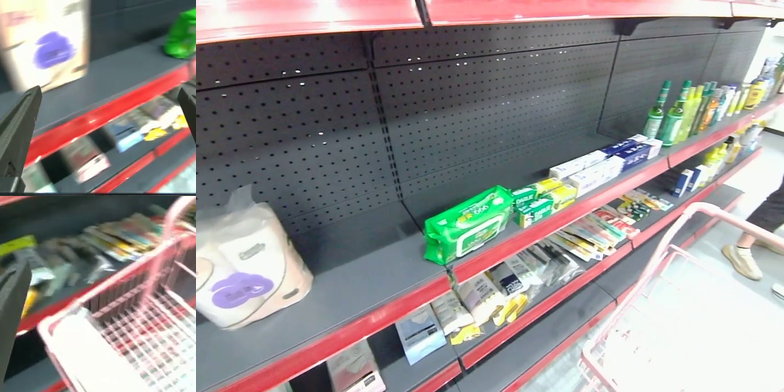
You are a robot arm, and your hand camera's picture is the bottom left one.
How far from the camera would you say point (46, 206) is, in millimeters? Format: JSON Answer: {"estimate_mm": 932}
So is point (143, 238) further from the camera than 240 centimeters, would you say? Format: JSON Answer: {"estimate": false}
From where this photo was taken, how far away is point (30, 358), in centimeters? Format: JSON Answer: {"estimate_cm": 114.2}
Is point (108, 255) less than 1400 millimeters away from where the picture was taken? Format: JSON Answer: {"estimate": true}
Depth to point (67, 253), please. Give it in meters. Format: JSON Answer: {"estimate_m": 0.955}
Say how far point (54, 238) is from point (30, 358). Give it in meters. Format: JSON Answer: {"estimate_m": 0.514}
